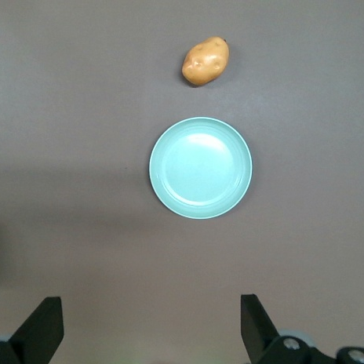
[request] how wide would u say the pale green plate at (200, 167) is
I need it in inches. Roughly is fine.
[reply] 8 inches
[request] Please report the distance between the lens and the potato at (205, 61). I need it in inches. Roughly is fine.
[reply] 20 inches
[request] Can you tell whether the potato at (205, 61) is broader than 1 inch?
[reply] yep
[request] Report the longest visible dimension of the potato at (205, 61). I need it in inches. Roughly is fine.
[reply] 4 inches
